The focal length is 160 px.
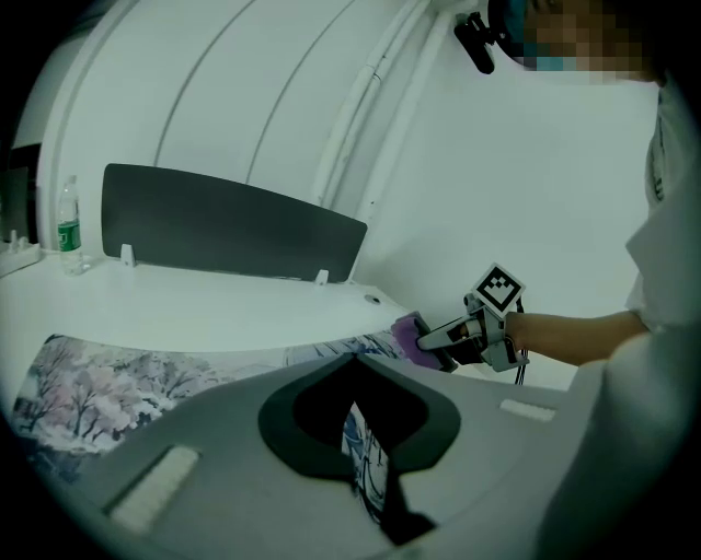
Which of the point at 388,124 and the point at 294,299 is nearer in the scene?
the point at 294,299

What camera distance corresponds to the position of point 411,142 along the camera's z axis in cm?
59.8

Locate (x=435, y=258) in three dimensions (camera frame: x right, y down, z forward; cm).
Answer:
(30.9, -6.2, 58.1)

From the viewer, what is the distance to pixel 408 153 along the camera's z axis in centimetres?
61.5

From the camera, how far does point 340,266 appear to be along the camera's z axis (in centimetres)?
59.7

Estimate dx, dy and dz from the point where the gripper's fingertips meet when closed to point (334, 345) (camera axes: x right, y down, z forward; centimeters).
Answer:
(-4.7, 9.6, 22.4)

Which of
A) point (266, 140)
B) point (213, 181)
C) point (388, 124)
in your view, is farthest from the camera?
point (388, 124)

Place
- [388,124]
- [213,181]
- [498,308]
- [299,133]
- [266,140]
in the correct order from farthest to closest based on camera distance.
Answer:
[388,124] → [299,133] → [266,140] → [213,181] → [498,308]

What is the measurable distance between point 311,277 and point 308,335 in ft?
0.853

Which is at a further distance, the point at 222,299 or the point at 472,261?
the point at 472,261

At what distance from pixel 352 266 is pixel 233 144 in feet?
1.864

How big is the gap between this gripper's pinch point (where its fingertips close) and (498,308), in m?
0.213

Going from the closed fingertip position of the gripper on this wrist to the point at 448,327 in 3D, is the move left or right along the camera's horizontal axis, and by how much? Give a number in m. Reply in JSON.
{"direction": "right", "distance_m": 0.145}

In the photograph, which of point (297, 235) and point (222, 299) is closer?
point (222, 299)

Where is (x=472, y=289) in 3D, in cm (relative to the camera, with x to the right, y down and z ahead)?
(18.0, 2.2, 21.7)

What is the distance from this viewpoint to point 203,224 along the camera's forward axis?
0.316 metres

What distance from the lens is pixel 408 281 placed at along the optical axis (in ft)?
2.157

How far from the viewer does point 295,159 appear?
0.466 m

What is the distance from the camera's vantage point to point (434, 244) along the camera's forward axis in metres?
0.585

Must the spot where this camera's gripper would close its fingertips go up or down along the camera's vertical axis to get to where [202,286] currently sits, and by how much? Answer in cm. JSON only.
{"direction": "up", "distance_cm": 2.6}

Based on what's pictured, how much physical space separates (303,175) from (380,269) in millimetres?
503

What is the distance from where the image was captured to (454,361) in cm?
23.8

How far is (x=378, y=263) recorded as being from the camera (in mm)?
768

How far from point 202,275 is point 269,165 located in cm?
38.6

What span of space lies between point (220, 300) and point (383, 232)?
2.167 feet

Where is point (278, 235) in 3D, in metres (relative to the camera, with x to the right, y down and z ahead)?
(-0.209, -0.111, 0.435)

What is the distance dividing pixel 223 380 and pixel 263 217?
0.374 m
